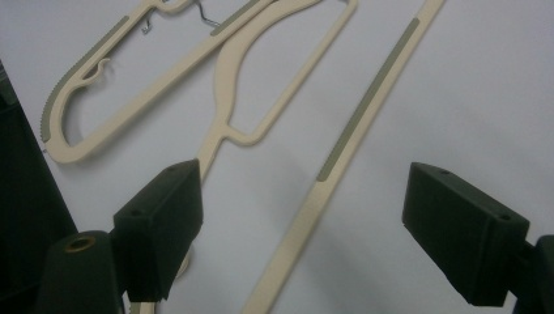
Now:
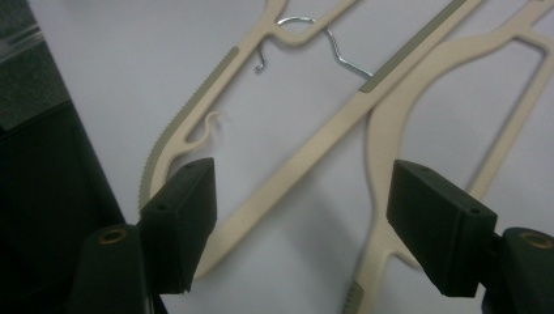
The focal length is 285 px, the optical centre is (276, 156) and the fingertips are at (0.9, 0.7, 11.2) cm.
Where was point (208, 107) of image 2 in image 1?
[102, 56]
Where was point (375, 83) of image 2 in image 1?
[222, 28]
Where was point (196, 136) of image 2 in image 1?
[90, 75]
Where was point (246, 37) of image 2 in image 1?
[135, 9]
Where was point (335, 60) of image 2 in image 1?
[202, 21]
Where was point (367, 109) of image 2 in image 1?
[214, 46]
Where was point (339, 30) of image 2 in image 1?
[207, 0]
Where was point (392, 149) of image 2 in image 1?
[232, 72]
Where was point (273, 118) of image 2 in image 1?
[152, 61]
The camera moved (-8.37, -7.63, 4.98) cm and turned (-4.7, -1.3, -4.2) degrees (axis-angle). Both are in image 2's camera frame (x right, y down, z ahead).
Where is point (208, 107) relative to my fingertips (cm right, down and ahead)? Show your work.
Same point in image 1: (102, 56)
Lens distortion: small
Without the rotation = (102, 56) rotated by (4.7, 1.3, 4.2) degrees = (114, 18)
Parallax in x = 114 - 208 = -94 px
Pixels from centre = 114 - 276 = -162 px
Depth = (focal length · move right - pixels from centre · move ahead) / parallax = (285 · (-8.37) - (-162) · 4.98) / (-94) = (-2385.45 - (-806.76)) / (-94) = -1578.69 / (-94) = 16.8 cm
Right of the camera = (x - centre x) · depth / focal length = (208 - 276) · 16.8 / 285 = -4.0 cm
Down from the camera = (y - centre y) · depth / focal length = (107 - 156) · 16.8 / 285 = -2.9 cm
From the fingertips = (right, down, depth) - fingertips = (-4.0, -2.9, 16.8) - (0.9, 0.7, 11.2) = (-4.9, -3.6, 5.6) cm
If I closed now, would that point be between the fingertips? no
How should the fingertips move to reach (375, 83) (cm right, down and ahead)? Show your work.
Same point in image 1: (222, 28)
Lens distortion: small
Without the rotation = (222, 28) rotated by (4.7, 1.3, 4.2) degrees = (237, -4)
Parallax in x = 237 - 375 = -138 px
Pixels from centre = 237 - 276 = -39 px
Depth = (focal length · move right - pixels from centre · move ahead) / parallax = (285 · (-8.37) - (-39) · 4.98) / (-138) = (-2385.45 - (-194.22)) / (-138) = -2191.23 / (-138) = 15.9 cm
Right of the camera = (x - centre x) · depth / focal length = (375 - 276) · 15.9 / 285 = 5.5 cm
Down from the camera = (y - centre y) · depth / focal length = (83 - 156) · 15.9 / 285 = -4.1 cm
From the fingertips = (right, down, depth) - fingertips = (5.5, -4.1, 15.9) - (0.9, 0.7, 11.2) = (4.6, -4.8, 4.7) cm
If I closed now, would that point be between the fingertips? no
